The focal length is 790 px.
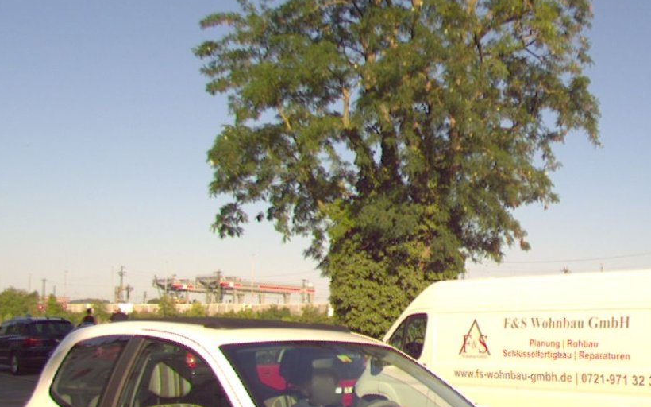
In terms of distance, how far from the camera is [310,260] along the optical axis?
26079 mm

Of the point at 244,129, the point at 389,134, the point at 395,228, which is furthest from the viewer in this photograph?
the point at 389,134

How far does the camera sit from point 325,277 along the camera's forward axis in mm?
26286

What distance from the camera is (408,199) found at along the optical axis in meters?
21.8

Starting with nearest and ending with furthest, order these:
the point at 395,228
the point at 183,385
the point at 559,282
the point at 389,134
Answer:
the point at 183,385
the point at 559,282
the point at 395,228
the point at 389,134

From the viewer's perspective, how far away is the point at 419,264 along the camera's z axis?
22.0m

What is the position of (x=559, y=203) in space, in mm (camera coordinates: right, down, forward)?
(6468, -48, 21464)

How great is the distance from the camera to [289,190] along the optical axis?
2591 centimetres

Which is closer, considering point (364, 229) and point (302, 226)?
point (364, 229)

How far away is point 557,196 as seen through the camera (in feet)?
71.2

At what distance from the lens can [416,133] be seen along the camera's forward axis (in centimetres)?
2095

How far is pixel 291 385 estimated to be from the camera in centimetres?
421

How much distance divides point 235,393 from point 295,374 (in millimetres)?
763

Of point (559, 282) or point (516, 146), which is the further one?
point (516, 146)

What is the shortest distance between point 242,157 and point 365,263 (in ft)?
16.1

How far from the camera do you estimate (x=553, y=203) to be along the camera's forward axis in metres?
21.5

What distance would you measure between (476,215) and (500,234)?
856mm

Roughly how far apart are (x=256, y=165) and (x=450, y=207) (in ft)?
17.9

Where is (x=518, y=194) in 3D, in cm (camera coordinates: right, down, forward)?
(518, -28, 2090)

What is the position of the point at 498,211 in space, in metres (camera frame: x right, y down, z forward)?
(4.54, 0.16, 20.49)

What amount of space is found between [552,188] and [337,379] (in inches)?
724

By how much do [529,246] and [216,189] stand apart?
8.90 meters

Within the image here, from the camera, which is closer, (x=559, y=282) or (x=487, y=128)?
(x=559, y=282)
